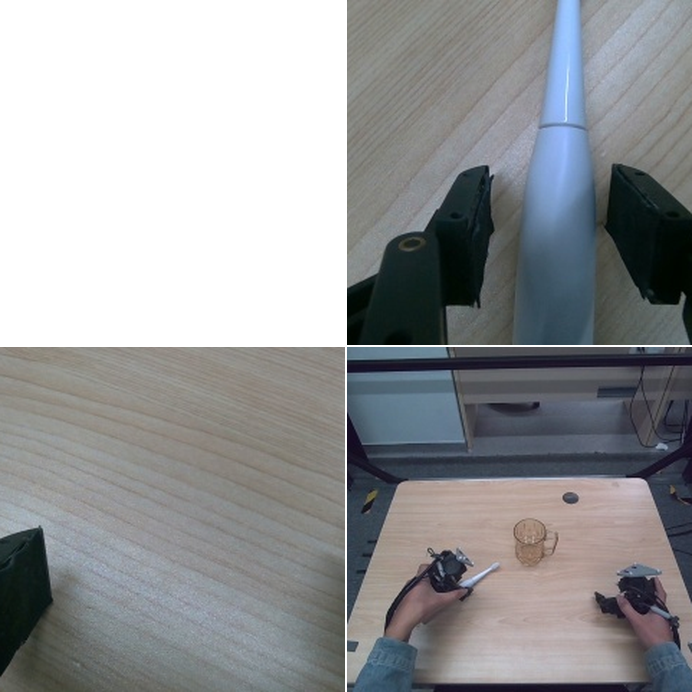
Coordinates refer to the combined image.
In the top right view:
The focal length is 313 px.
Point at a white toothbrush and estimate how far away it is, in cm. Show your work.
Position in the image: (557, 209)
Endpoints: (528, 172), (591, 174)
Size in pixels = sqrt((591 - 528)^2 + (174 - 172)^2) = 63 px
Real size ≈ 2.0 cm
Depth = focal length * real size / size in pixels = 313 * 2.0 / 63 = 9.9 cm
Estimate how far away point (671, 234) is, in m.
0.068
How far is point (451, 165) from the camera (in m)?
0.120
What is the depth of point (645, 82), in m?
0.116
